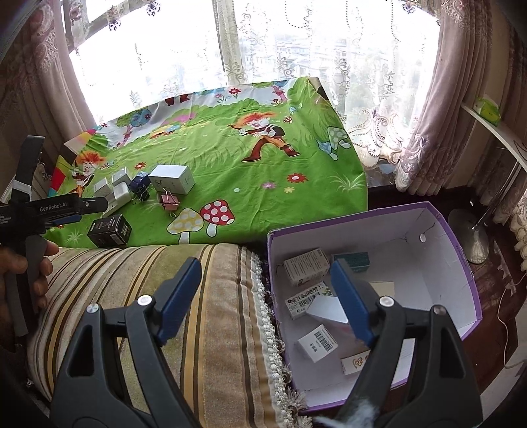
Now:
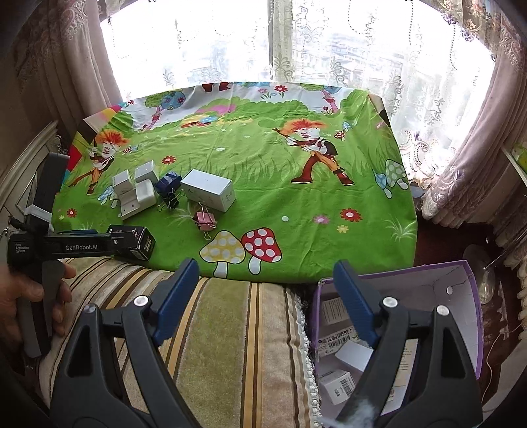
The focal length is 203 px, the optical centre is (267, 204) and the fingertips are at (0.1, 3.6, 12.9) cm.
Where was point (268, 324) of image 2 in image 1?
[216, 265]
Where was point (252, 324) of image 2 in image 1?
[202, 266]
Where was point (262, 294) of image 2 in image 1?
[215, 248]
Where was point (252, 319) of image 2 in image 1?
[202, 263]
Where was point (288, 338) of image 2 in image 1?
[238, 279]
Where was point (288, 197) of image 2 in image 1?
[239, 173]
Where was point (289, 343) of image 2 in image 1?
[239, 283]
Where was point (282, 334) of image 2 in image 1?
[231, 274]
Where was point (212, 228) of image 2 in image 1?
[176, 208]
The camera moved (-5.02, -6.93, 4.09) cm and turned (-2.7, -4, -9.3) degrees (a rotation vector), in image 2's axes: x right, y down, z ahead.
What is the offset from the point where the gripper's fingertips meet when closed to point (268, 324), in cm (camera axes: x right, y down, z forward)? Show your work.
In image 1: (216, 265)
Lens distortion: too large to triangulate
Depth ≈ 17.6 cm
Right of the camera ≈ 0.1 cm
Down from the camera ≈ 11.9 cm
From the fingertips = (right, down, depth) − fingertips = (0.1, 11.9, 17.6) − (0.1, 3.6, 12.9) = (0.0, 8.3, 4.7) cm
If I closed now, would that point be between the fingertips? no
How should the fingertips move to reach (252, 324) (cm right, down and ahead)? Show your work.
In image 1: (202, 266)
Lens distortion: too large to triangulate
Depth ≈ 17.1 cm
Right of the camera ≈ -1.4 cm
Down from the camera ≈ 11.6 cm
From the fingertips = (right, down, depth) − fingertips = (-1.4, 11.6, 17.1) − (0.1, 3.6, 12.9) = (-1.5, 8.0, 4.2) cm
If I closed now, would that point be between the fingertips? no
